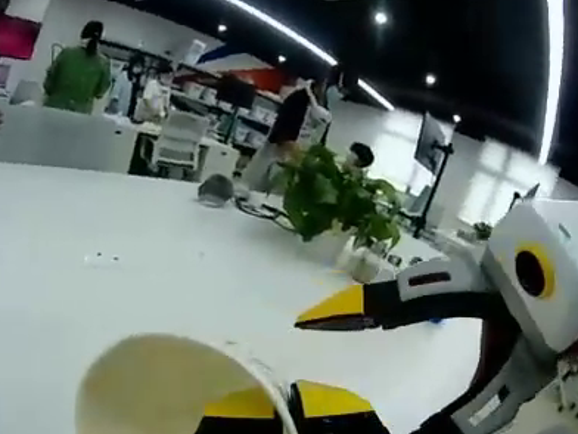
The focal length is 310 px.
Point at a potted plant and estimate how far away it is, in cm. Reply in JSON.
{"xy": [342, 197], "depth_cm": 81.1}
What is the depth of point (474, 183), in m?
4.680
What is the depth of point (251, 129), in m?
5.502
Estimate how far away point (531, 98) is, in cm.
302.1
